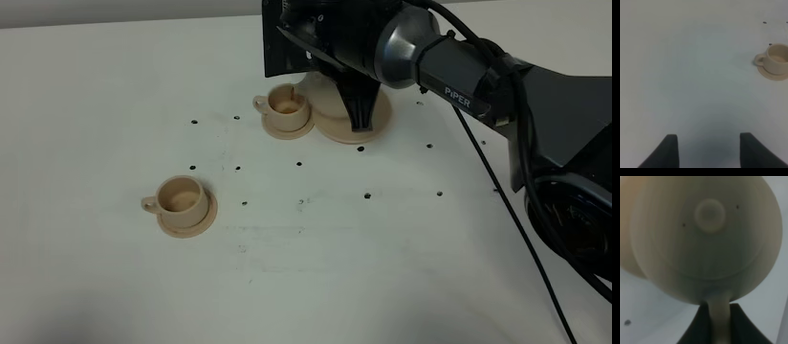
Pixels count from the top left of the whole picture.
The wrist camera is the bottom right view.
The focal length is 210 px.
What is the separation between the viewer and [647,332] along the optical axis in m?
0.241

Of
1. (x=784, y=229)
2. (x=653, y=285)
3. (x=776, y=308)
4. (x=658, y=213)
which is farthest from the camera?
(x=776, y=308)

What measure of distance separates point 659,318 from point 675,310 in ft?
0.063

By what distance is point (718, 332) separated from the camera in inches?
3.91

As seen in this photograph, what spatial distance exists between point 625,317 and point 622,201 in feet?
0.378

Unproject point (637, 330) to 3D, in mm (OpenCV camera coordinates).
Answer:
(-71, 75, 231)

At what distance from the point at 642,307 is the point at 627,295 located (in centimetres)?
2.5

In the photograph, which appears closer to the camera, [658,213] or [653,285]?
[658,213]

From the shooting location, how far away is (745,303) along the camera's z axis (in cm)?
32.6

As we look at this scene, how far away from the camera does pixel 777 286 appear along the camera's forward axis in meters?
0.356

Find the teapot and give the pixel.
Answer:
(708, 235)

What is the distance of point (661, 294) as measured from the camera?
0.743 feet

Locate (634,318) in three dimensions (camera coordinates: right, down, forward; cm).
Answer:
(-7.1, 6.0, 22.2)

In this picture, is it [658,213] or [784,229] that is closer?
[658,213]

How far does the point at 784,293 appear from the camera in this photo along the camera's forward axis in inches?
14.97

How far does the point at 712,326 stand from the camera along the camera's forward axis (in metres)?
0.101

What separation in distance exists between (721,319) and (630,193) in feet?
0.379

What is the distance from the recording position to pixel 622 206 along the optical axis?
0.162m
